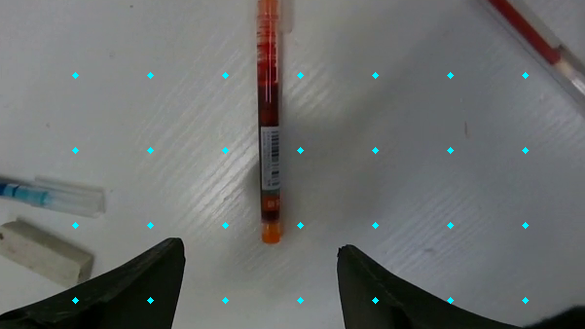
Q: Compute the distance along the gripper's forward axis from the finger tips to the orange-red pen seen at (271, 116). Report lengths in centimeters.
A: 5.8cm
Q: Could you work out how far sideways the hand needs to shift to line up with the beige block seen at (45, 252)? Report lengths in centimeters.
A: left by 12.8cm
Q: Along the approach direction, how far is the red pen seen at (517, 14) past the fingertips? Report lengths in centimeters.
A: 7.1cm
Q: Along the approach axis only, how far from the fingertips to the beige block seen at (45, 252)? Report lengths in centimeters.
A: 3.7cm
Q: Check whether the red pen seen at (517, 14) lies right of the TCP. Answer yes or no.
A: yes
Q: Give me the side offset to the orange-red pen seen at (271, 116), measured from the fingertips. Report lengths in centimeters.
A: right by 0.4cm
